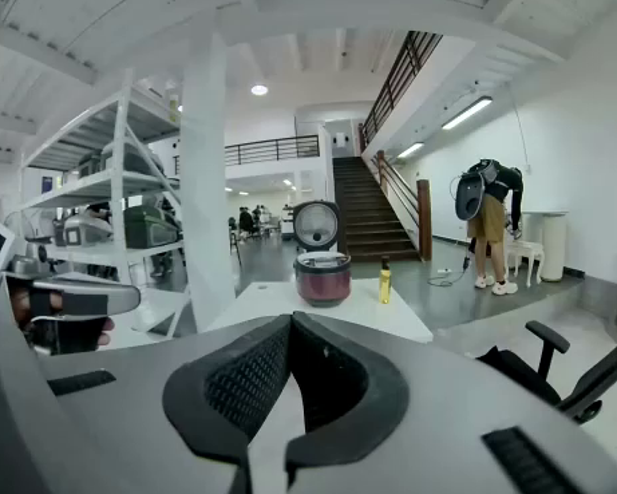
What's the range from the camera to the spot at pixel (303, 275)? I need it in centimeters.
83.0 cm
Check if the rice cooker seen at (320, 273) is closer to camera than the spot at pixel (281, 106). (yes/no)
yes
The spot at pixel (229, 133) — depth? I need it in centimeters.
580.7 cm
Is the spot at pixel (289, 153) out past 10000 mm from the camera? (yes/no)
no
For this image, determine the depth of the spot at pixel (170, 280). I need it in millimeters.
2886 mm
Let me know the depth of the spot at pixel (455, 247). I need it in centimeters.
361.3 cm
